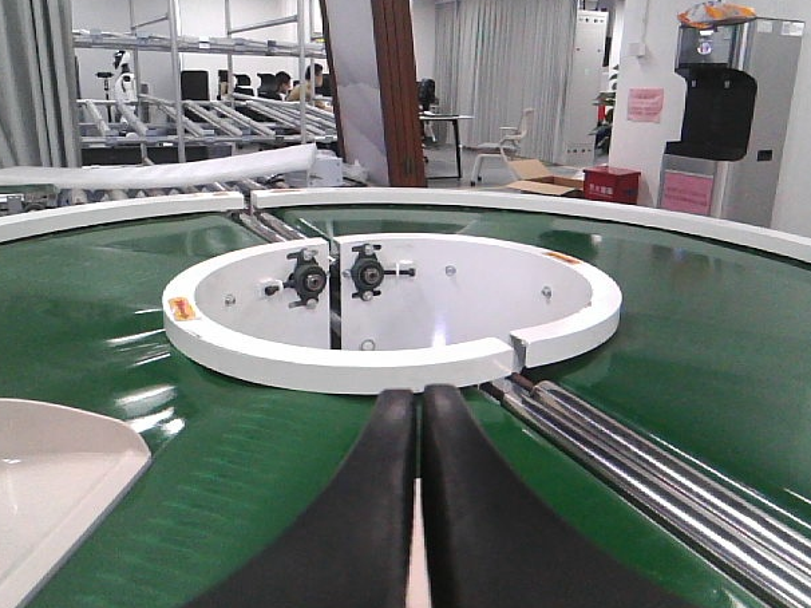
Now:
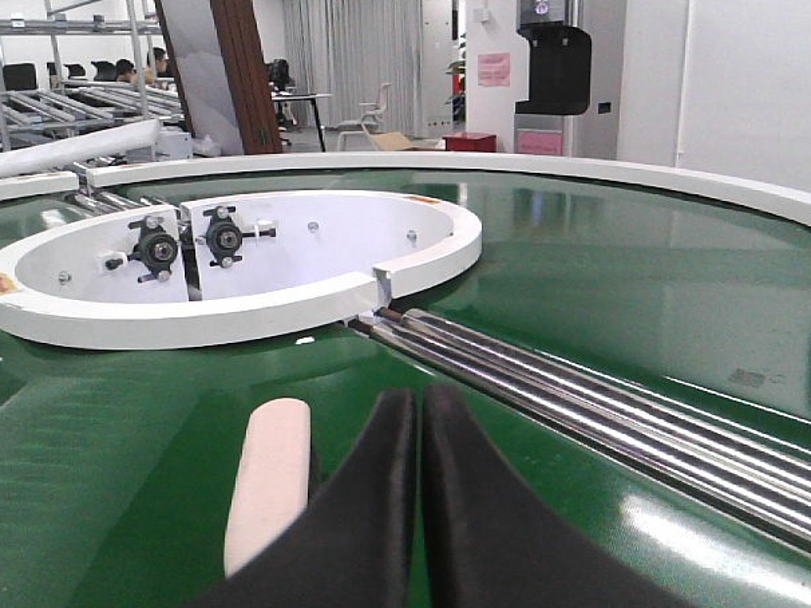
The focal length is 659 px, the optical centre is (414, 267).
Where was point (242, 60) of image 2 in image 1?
[397, 94]
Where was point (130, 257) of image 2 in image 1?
[285, 285]
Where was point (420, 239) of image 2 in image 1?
[555, 297]
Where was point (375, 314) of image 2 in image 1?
[506, 378]
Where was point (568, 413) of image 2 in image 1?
[698, 527]
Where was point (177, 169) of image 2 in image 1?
[329, 196]
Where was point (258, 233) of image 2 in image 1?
[399, 272]
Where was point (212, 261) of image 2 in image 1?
[354, 293]
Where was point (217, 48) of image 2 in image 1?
[375, 81]
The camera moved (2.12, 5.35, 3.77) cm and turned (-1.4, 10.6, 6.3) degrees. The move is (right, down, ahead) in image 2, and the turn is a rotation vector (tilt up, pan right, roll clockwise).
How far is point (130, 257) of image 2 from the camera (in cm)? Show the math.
In image 1: (285, 285)
Lens distortion: small
With the camera's turn undone = (285, 285) rotated by (1.4, -10.6, -6.3) degrees = (155, 291)
Disparity in y = 291 - 257 = 34 px
Pixels from centre = 291 - 267 = 24 px
Depth = (focal length * move down - pixels from centre * move ahead) / disparity = (659 * 5.35 - 24 * 3.77) / 34 = (3525.65 - 90.48) / 34 = 3435.17 / 34 = 101.0 cm
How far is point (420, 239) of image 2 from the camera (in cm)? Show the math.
In image 1: (555, 297)
Lens distortion: small
With the camera's turn undone = (555, 297) rotated by (1.4, -10.6, -6.3) degrees = (433, 272)
Disparity in y = 272 - 239 = 33 px
Pixels from centre = 272 - 267 = 5 px
Depth = (focal length * move down - pixels from centre * move ahead) / disparity = (659 * 5.35 - 5 * 3.77) / 33 = (3525.65 - 18.85) / 33 = 3506.8 / 33 = 106.3 cm
